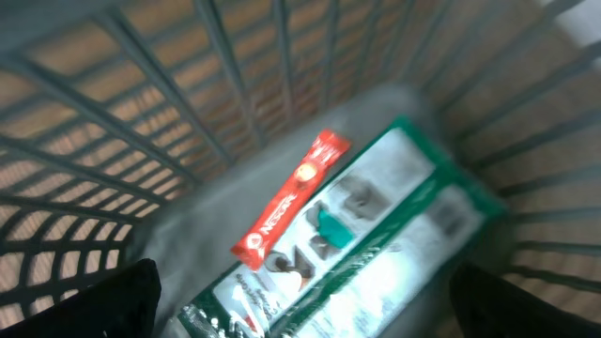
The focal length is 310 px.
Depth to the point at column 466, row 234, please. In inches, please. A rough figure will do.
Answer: About 12 inches.
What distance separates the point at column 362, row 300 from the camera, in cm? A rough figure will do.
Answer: About 28 centimeters.
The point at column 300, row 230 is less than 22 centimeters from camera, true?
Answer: No.
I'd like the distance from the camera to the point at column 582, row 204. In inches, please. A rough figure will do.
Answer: About 9 inches.
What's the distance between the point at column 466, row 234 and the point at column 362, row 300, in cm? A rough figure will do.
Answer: About 12 centimeters.
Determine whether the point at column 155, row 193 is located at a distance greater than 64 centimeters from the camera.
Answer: No.
